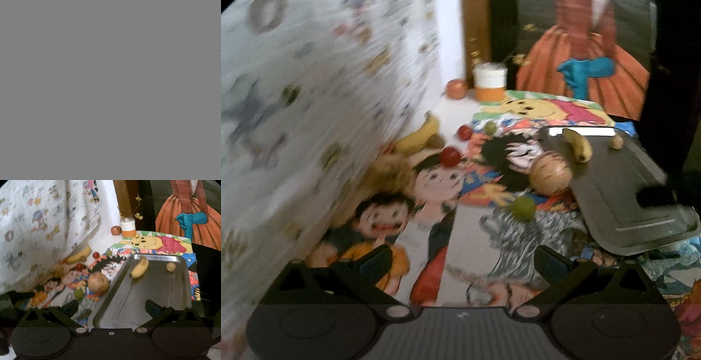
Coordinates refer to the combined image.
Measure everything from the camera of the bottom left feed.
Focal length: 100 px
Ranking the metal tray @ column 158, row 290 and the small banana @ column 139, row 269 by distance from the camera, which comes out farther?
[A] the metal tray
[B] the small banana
[B] the small banana
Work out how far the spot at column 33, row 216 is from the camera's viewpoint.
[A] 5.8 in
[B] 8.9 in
[B] 8.9 in
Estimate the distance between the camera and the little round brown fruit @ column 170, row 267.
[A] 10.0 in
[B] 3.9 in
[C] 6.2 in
[A] 10.0 in
